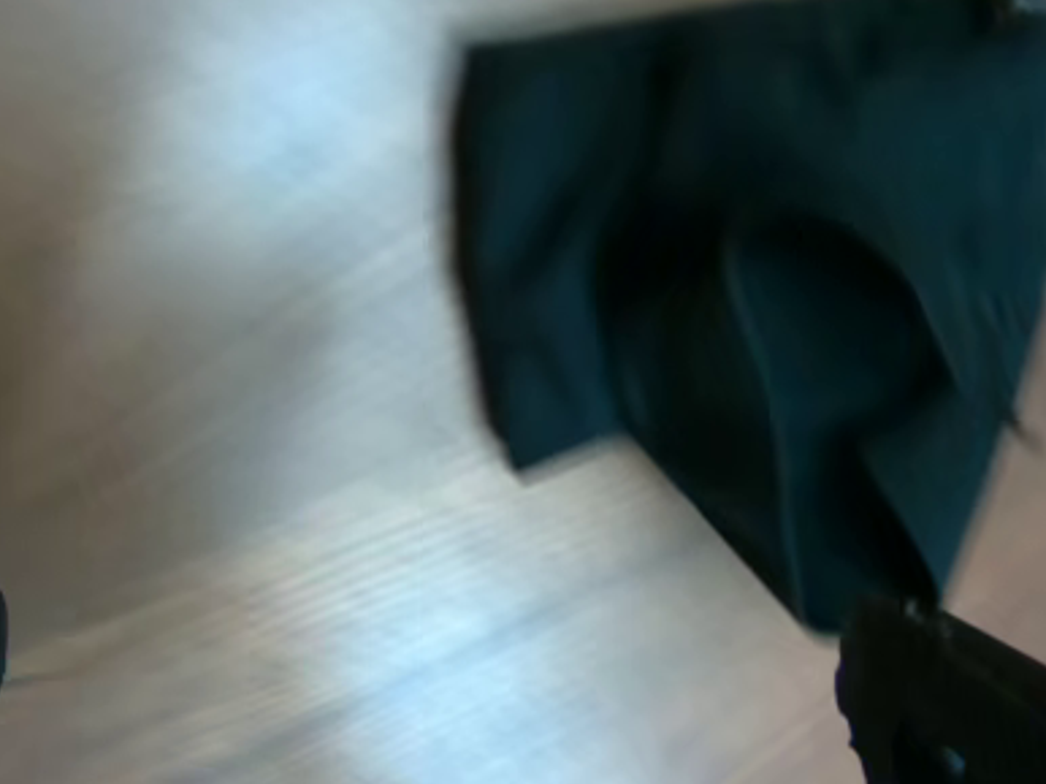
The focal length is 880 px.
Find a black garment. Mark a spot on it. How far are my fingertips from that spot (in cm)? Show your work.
Where the fingertips would meet: pixel (416, 615), depth ≈ 9.5 cm
Black garment: pixel (757, 169), depth ≈ 28.7 cm
Forward = object depth − fingertip depth = 28.7 − 9.5 = 19.2 cm
Right of the fingertips ≈ 10.9 cm
Down from the fingertips ≈ -7.7 cm
Total distance = √(forward² + right² + down²) = √(19.2² + 10.9² + (-7.7)²) = 23.4 cm
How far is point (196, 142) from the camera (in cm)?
28.9
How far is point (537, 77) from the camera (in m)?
0.309
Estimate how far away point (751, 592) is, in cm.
36.9
